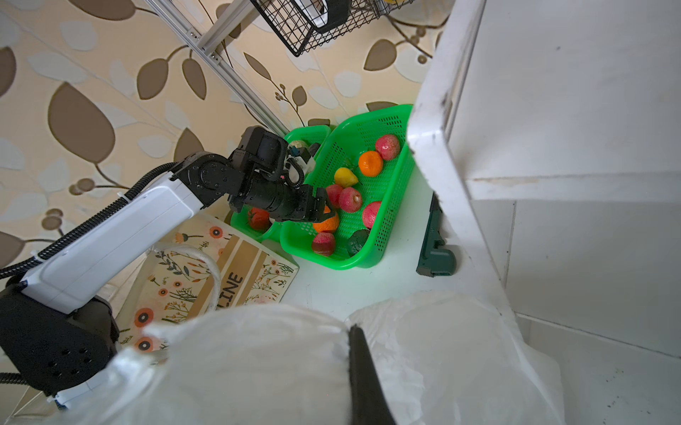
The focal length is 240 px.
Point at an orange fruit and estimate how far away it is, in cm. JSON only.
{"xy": [370, 160], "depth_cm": 57.2}
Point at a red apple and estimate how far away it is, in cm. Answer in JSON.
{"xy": [351, 198], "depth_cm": 54.9}
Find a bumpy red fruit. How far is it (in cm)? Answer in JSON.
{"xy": [325, 241], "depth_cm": 52.3}
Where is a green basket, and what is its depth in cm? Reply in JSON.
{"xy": [353, 139], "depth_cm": 66.1}
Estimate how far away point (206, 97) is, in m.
0.689
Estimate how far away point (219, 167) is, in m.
0.339
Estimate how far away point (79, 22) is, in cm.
50.8
